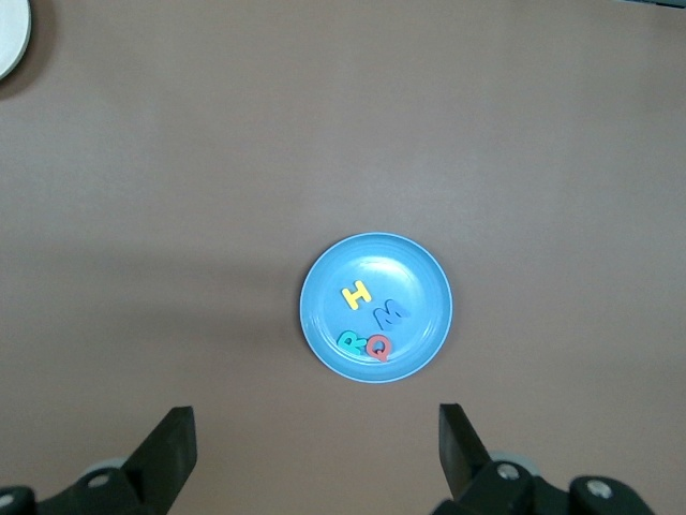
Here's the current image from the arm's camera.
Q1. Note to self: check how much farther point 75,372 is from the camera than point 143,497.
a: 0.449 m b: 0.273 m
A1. a

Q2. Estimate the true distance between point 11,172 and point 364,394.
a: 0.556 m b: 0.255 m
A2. a

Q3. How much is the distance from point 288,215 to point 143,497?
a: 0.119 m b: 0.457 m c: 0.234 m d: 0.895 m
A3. b

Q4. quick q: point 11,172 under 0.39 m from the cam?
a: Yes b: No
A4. b

